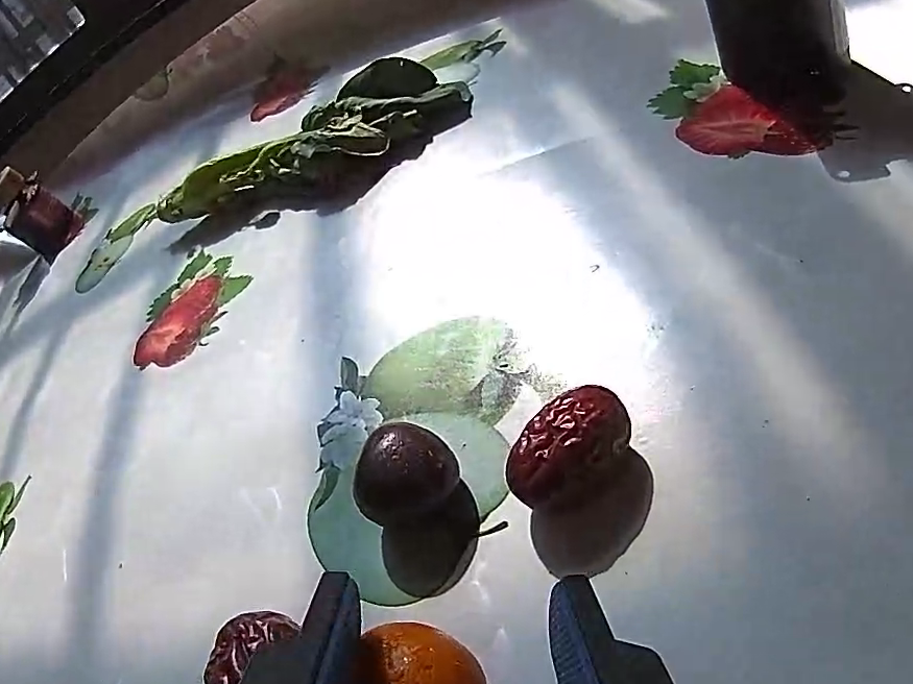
Does the width of the dark plum exceed 10 millimetres? Yes or no? yes
Say how far the dark plum @ column 407, row 470 is from the black pot @ column 771, row 5. Tell me briefly. approx 205 millimetres
Work out how far the small jar @ column 43, row 216 is from the red date @ column 569, row 444. Tell me briefly. It's about 600 millimetres.
If I'm looking through this camera, how far away is the dark plum? Tell me briefly. The camera is 151 millimetres from the dark plum.
